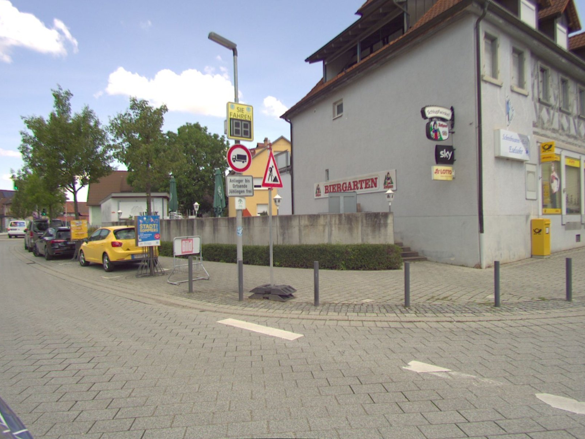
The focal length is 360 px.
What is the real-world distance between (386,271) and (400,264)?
0.51 m

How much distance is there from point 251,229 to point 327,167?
6043 millimetres

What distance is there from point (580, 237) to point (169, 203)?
20.7 metres

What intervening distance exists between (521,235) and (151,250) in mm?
12136

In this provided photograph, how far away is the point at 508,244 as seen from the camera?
11.7 meters

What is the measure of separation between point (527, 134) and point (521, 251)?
12.3ft

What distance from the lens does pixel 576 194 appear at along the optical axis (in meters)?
15.4

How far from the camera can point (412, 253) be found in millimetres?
12484

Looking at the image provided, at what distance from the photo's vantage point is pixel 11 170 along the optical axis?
24522mm

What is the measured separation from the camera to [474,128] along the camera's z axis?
1072 centimetres

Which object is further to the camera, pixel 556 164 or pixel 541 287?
pixel 556 164

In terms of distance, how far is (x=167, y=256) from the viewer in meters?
15.9

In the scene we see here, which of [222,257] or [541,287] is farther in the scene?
[222,257]

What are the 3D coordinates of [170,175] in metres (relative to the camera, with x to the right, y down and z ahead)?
(-3.63, -1.26, 10.70)

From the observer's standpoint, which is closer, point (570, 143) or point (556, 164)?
point (556, 164)

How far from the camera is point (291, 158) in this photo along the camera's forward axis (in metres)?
21.0

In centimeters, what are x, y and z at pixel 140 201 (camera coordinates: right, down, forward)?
(-1052, -118, 2480)

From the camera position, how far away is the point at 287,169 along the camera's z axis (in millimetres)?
21529

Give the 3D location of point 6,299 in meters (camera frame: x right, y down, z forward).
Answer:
(-5.96, 1.62, 7.38)

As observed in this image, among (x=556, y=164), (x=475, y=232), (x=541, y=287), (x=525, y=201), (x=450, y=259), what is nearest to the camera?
(x=541, y=287)

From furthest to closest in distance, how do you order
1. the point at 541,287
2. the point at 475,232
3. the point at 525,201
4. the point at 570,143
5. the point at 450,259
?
1. the point at 570,143
2. the point at 525,201
3. the point at 450,259
4. the point at 475,232
5. the point at 541,287

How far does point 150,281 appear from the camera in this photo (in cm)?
973

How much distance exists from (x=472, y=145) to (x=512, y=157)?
2050mm
